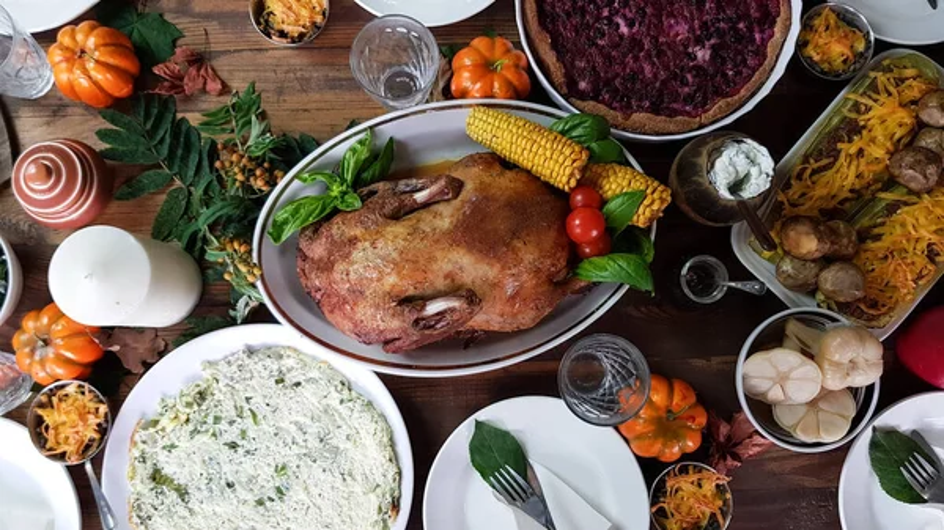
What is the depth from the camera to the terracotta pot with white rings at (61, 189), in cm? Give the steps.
Opposite edges: (11, 184), (113, 184)
Actual size across the view ≈ 9.4 cm
Size in pixels = 113 - 11 = 102 px
Focal length ≈ 670 px
Distance = focal length × actual size / size in pixels = 670 × 9.4 / 102 = 61.7 cm
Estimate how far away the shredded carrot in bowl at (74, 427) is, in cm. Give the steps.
Opposite edges: (70, 380), (69, 465)
Actual size across the view ≈ 8.0 cm
Size in pixels = √((70 - 69)² + (465 - 380)²) = 85 px
Distance = focal length × actual size / size in pixels = 670 × 8.0 / 85 = 63.1 cm
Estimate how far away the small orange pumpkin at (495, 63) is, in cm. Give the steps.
Opposite edges: (450, 67), (528, 67)
Actual size across the view ≈ 7.4 cm
Size in pixels = 528 - 450 = 78 px
Distance = focal length × actual size / size in pixels = 670 × 7.4 / 78 = 63.6 cm
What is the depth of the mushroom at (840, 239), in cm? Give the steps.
Opposite edges: (841, 220), (841, 259)
Actual size across the view ≈ 3.5 cm
Size in pixels = 259 - 220 = 39 px
Distance = focal length × actual size / size in pixels = 670 × 3.5 / 39 = 60.1 cm
